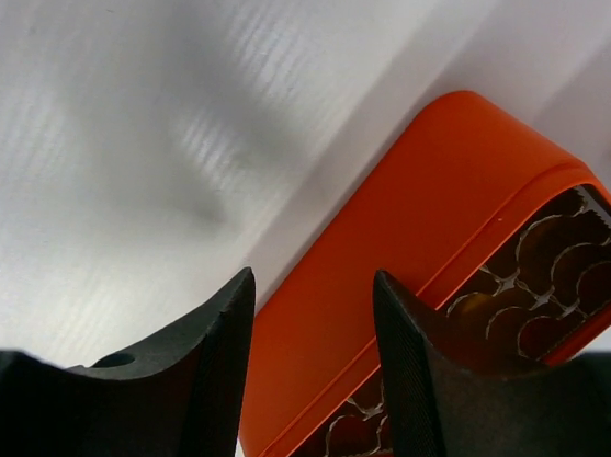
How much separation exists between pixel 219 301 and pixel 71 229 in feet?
0.191

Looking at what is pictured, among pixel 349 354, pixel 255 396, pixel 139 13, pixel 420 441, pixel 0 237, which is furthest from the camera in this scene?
pixel 255 396

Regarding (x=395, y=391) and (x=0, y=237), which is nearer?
(x=395, y=391)

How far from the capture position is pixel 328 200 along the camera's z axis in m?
0.171

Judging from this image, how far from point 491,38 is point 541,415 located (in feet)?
0.480

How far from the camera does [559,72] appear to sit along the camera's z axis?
0.582 feet

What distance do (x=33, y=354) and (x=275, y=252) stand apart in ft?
0.320

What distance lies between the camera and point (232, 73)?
0.124 metres

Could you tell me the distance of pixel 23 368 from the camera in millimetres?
39

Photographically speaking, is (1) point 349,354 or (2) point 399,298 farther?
(1) point 349,354

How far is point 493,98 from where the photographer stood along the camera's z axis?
6.77 inches

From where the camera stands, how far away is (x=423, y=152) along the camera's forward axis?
15.4 centimetres

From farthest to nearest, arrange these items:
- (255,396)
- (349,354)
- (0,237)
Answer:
(255,396) > (349,354) > (0,237)

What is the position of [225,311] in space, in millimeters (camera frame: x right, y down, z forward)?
(-19, 20, 105)

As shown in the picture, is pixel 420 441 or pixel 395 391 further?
pixel 395 391

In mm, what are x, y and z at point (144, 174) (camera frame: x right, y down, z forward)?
(-49, -16, 134)

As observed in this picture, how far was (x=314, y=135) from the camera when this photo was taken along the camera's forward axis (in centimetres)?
14.9

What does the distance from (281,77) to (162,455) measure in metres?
0.104

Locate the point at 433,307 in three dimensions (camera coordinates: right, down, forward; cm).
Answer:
(4.2, 2.6, 13.8)

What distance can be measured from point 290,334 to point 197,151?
0.281 ft

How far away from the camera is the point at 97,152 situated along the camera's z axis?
0.124m

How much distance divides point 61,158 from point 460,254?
12.0 cm

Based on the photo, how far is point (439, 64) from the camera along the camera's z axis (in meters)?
0.150
